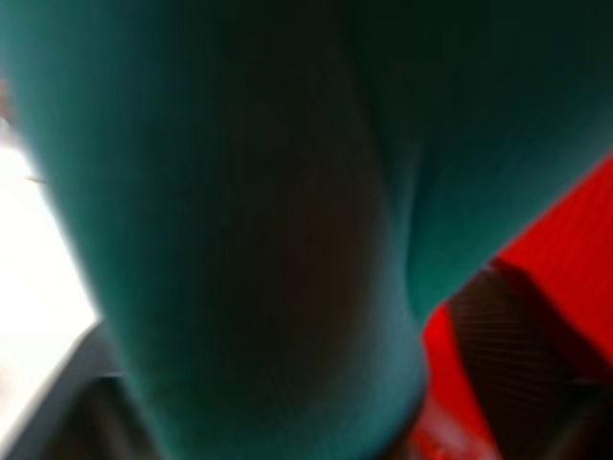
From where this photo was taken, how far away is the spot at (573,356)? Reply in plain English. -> From the viewpoint of this photo, the spot at (573,356) is 0.059 m away.
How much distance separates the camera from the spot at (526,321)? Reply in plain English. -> Seen from the camera, the spot at (526,321) lies at a depth of 0.065 m.
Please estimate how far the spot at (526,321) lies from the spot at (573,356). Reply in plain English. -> The 3D distance between the spot at (526,321) and the spot at (573,356) comes to 0.008 m.
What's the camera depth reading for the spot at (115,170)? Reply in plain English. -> The camera is separated from the spot at (115,170) by 0.052 m.
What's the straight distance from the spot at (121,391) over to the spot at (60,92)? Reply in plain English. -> The spot at (121,391) and the spot at (60,92) sit about 0.046 m from each other.
